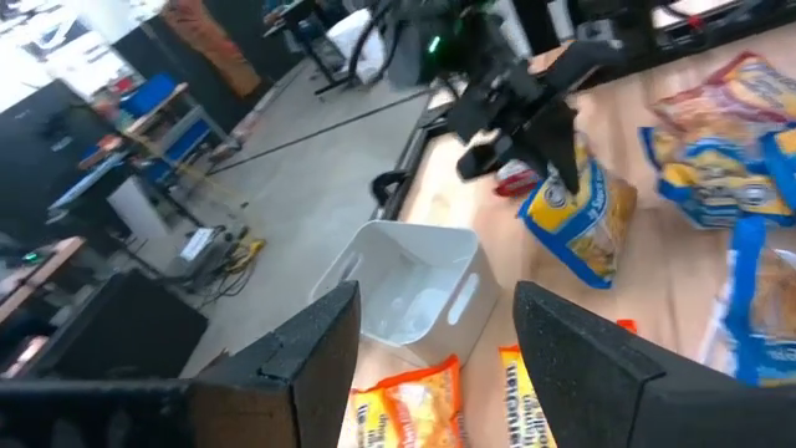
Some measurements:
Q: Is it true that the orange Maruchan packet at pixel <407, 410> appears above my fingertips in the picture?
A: no
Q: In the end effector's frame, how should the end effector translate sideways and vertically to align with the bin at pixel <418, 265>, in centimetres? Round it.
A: 1 to the right / 18 down
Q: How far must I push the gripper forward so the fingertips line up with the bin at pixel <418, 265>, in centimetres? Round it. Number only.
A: 40
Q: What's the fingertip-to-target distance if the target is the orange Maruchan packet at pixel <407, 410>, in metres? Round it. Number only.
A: 0.30
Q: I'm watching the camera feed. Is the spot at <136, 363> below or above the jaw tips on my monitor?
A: below
